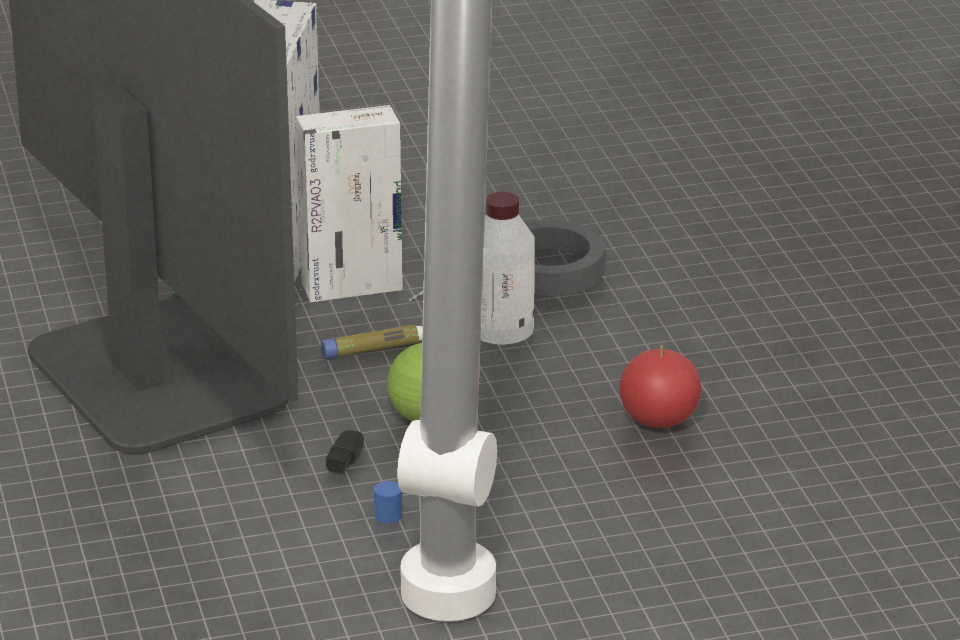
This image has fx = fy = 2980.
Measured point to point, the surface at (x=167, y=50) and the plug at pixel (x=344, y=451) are 0.4 m apart.
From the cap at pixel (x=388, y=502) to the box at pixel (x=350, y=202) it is 0.4 m.
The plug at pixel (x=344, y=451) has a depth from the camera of 2.5 m.
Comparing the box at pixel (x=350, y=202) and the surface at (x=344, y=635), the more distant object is the box at pixel (x=350, y=202).
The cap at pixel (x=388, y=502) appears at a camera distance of 2.5 m.
